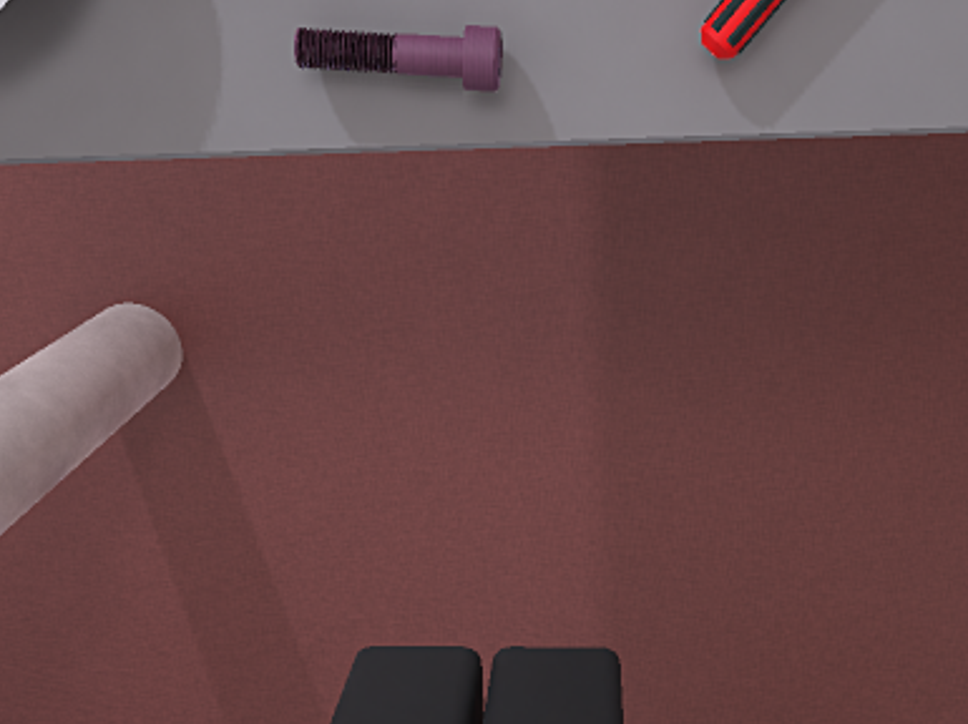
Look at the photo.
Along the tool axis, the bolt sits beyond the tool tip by 0.228 meters.
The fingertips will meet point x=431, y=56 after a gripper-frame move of 0.036 meters to the left, 0.064 meters up and 0.228 meters forward.
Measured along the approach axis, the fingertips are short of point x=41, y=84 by 0.244 meters.
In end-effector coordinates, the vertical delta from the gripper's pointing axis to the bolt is 0.064 meters up.
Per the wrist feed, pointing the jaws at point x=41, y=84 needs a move up.
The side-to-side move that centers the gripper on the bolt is 0.042 meters to the left.
